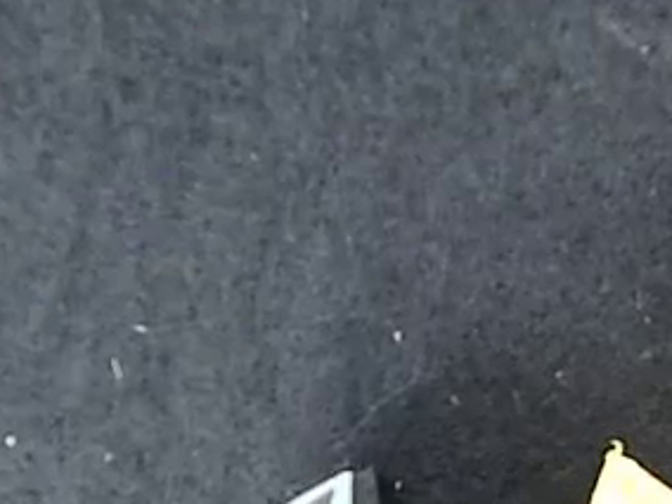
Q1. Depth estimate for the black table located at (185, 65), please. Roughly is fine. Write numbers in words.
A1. Five inches

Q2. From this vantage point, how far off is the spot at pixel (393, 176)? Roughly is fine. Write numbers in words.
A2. Five inches

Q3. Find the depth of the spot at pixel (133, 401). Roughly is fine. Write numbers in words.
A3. Five inches

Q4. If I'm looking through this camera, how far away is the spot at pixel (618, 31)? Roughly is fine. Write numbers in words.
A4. Four inches

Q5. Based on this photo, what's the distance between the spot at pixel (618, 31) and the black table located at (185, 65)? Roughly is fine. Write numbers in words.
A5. Two inches

